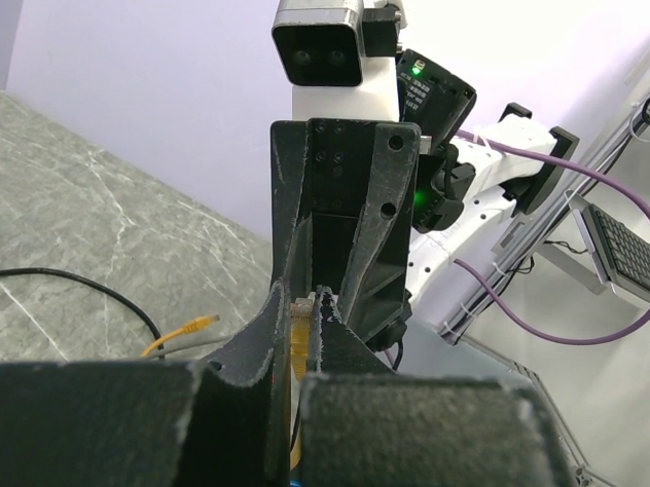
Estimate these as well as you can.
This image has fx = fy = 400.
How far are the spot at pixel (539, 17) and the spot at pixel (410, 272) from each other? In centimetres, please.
Roughly 47.9cm.
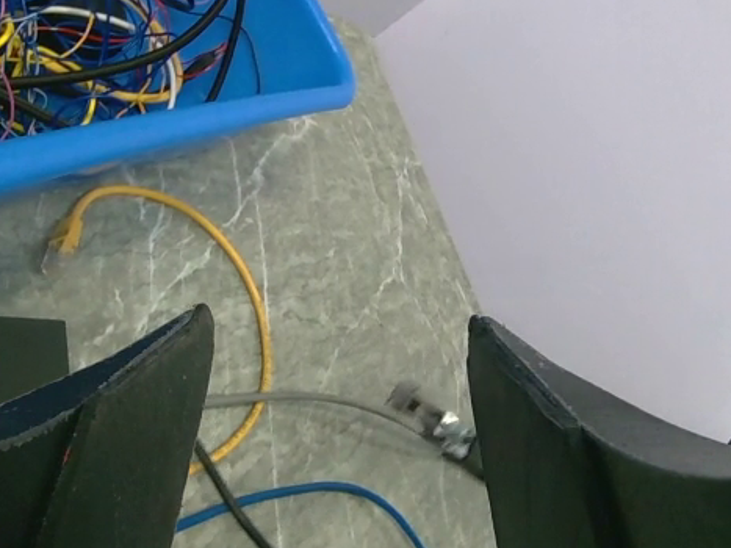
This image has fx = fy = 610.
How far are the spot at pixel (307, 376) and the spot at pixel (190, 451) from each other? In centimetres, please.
Roughly 36.2cm.
